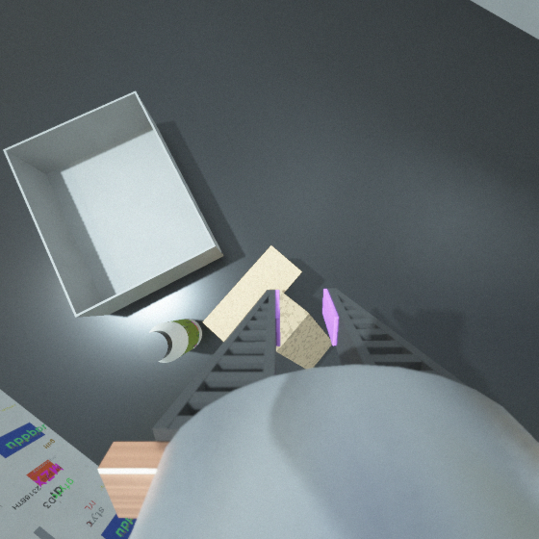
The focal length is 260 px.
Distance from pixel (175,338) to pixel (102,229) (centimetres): 22.4
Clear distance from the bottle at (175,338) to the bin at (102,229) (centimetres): 5.5
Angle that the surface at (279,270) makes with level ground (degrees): 0
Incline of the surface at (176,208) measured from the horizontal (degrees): 0
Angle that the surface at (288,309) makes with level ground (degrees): 34
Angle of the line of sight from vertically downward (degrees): 8
